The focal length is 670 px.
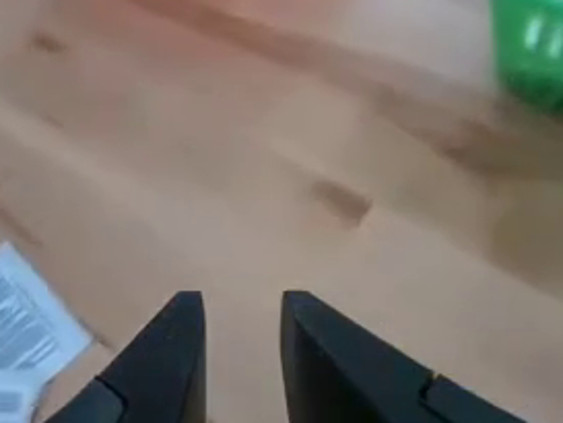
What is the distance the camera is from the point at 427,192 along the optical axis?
8.81 inches

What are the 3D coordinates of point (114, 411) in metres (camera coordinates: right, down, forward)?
(-0.017, 0.020, 0.065)

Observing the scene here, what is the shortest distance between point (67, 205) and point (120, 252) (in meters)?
0.030

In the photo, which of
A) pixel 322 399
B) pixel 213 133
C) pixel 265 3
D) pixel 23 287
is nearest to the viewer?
pixel 322 399

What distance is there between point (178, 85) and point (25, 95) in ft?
0.209

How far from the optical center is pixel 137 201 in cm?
23.3

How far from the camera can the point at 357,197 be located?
0.225 metres

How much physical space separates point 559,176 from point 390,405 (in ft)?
0.555

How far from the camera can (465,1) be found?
26.0cm

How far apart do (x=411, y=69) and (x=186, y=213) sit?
0.095 m

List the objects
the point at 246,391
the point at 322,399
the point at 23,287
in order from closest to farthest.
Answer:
the point at 322,399
the point at 246,391
the point at 23,287

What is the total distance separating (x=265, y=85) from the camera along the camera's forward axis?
0.251 m

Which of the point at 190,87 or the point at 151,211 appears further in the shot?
the point at 190,87

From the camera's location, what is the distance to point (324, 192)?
227 mm

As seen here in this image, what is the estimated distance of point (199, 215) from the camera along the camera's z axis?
228 mm

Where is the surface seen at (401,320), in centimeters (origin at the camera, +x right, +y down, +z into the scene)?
(3.4, 3.2, 20.4)

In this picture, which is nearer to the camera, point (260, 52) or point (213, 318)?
point (213, 318)

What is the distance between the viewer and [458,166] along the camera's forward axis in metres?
0.227

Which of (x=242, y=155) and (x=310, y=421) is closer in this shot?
(x=310, y=421)

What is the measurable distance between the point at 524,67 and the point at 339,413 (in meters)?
0.165

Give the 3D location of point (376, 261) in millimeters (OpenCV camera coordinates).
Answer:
(28, 15, 214)

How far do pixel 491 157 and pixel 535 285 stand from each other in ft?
0.146

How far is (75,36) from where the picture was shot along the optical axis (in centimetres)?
27.4
